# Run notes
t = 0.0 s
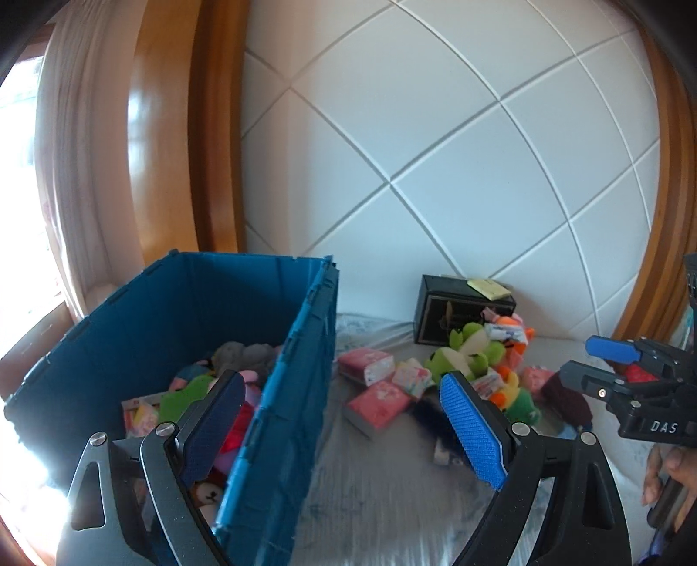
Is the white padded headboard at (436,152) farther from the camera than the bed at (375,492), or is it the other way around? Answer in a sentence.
Between the white padded headboard at (436,152) and the bed at (375,492), the greater distance from the camera belongs to the white padded headboard.

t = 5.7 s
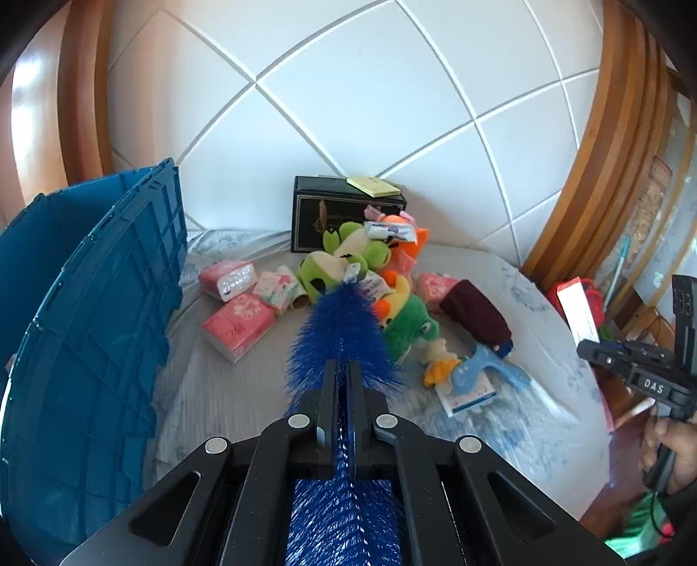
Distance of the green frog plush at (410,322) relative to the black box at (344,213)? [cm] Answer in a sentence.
Taking depth into account, the black box at (344,213) and the green frog plush at (410,322) are 33.0 cm apart.

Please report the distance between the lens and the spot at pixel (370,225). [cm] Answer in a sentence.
The spot at pixel (370,225) sits 56.3 cm from the camera.

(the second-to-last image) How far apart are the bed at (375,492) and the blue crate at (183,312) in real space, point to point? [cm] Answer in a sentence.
The distance from the bed at (375,492) to the blue crate at (183,312) is 59.4 cm.

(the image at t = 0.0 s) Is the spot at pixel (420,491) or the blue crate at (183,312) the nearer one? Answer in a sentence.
For the spot at pixel (420,491) versus the blue crate at (183,312), closer to the camera is the spot at pixel (420,491).

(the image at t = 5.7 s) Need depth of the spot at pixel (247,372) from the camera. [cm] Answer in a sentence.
Relative to the camera, the spot at pixel (247,372) sits at a depth of 45.1 cm.

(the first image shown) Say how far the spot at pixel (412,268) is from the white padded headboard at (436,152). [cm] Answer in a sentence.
The direct distance between the spot at pixel (412,268) and the white padded headboard at (436,152) works out to 36.4 cm.

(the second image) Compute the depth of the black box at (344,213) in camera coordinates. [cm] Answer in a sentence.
The range from the camera to the black box at (344,213) is 64.2 cm.

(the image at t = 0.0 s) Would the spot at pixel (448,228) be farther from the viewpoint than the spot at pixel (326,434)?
Yes.

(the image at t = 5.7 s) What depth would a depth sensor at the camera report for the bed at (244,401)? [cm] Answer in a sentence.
Measured from the camera, the bed at (244,401) is 41.1 cm away.

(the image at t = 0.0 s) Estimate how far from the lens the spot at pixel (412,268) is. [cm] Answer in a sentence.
The z-distance from the camera to the spot at pixel (412,268) is 81.9 cm.

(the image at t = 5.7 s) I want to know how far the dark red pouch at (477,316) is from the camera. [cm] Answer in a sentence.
The range from the camera to the dark red pouch at (477,316) is 55.0 cm.

